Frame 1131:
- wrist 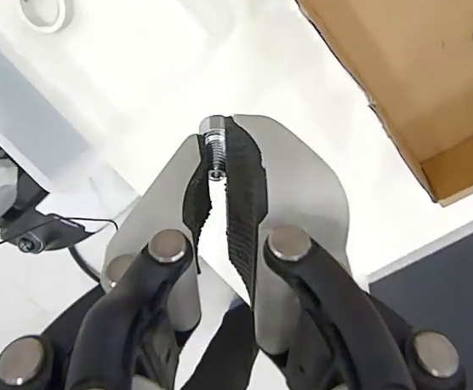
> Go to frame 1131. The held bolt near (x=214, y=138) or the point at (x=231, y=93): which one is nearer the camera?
The held bolt near (x=214, y=138)
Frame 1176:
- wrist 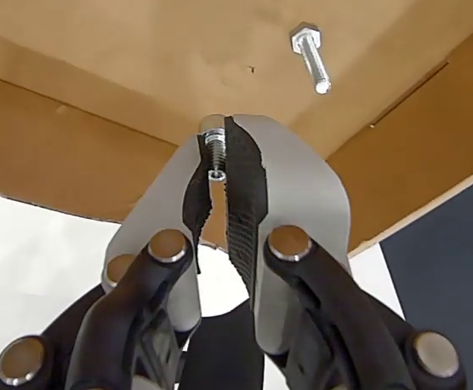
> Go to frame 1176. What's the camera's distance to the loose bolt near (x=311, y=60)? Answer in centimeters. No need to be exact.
17 cm
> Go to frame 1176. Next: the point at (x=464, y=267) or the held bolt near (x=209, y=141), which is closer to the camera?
The held bolt near (x=209, y=141)
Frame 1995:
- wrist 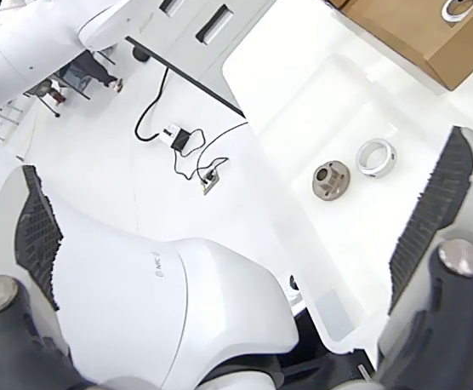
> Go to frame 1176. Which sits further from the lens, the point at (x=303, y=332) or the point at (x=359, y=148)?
The point at (x=359, y=148)
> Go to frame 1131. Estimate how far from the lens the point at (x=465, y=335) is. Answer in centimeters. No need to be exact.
98 cm
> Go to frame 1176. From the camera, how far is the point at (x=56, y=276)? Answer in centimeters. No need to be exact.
38 cm
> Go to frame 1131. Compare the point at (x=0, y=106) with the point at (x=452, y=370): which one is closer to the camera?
The point at (x=452, y=370)
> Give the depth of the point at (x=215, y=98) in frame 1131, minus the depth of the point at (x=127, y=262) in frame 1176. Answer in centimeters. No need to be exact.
29 cm
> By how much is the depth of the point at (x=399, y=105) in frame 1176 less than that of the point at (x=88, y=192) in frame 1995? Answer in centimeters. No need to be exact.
328 cm
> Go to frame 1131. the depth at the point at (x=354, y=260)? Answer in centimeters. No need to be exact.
44 cm
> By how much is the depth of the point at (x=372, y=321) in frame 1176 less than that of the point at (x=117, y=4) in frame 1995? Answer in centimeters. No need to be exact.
38 cm
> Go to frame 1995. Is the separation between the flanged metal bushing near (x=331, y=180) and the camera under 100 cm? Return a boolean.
True
